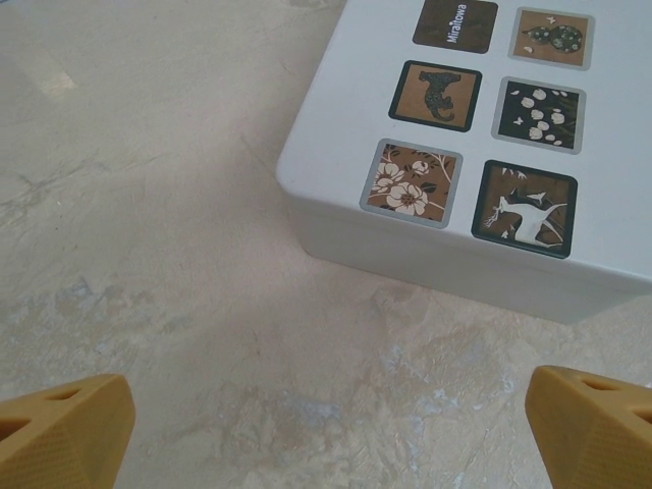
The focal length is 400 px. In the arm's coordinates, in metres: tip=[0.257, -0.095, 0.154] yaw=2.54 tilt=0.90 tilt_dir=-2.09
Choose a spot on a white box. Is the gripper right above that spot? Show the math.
White box: at (346, 143)
Where the gripper would land: (349, 410)
Gap right in the image ≈ 0.005 m
Gap up in the image ≈ 0.114 m
Image right, in the arm's axes = (cos(yaw), sin(yaw)) = (cos(2.54), sin(2.54)) = (-0.824, 0.566)
Image up, in the arm's axes = (-sin(yaw), cos(yaw)) = (-0.566, -0.824)
Move = gap right · image right + gap up · image up = 0.005 · (-0.824, 0.566) + 0.114 · (-0.566, -0.824) = (-0.069, -0.091) m
Goal = tip + move = (0.257, -0.095) + (-0.069, -0.091) = (0.188, -0.186) m
Length of the move = √((-0.069)² + (-0.091)²) = 0.114 m
Lined up (within 0.02 m)? 0.114 ≥ 0.02, so no
